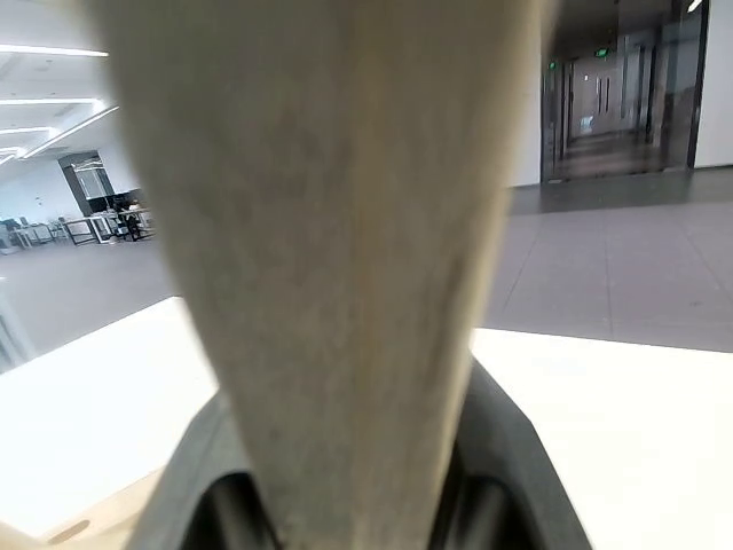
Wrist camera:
<question>the depth at the spot at <100, 476> in centimeters?</question>
<answer>Approx. 30.6cm</answer>
<question>Can you tell how far the spot at <578, 361> is from the camera in centimeters?</question>
<answer>Approx. 33.4cm</answer>
<question>What distance is the spot at <44, 503> from the camera at in centimeters?</question>
<answer>Approx. 28.4cm</answer>
